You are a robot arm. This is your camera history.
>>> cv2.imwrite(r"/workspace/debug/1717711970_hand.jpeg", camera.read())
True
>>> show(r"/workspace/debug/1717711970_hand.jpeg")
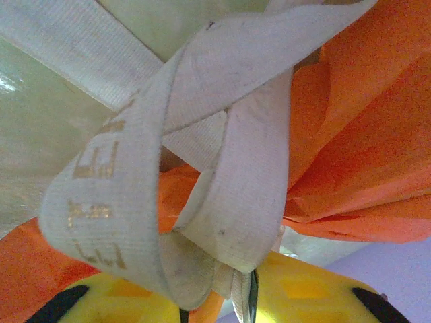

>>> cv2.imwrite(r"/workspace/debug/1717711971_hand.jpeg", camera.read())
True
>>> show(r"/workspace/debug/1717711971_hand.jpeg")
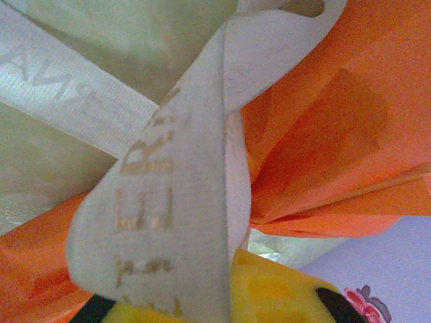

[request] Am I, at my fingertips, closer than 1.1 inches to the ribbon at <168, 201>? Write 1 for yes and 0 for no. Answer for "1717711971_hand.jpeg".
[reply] 0
